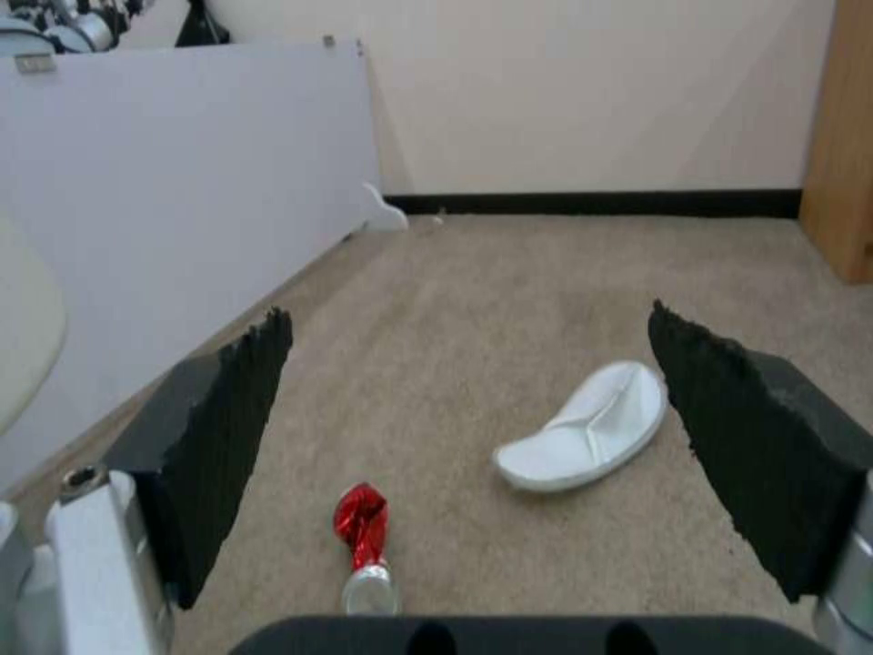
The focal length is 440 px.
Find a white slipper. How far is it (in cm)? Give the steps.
Position in the image: (610, 417)
Edges: (564, 405), (613, 468)
Span in pixels = sqrt((613 - 564)^2 + (468 - 405)^2) = 80 px
True span ≈ 9.3 cm
Depth = focal length * true span / span in pixels = 440 * 9.3 / 80 = 51.2 cm
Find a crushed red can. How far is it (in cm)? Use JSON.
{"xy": [371, 594], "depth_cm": 39.5}
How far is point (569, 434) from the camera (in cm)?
53.8
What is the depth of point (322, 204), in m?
1.177
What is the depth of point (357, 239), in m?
1.311
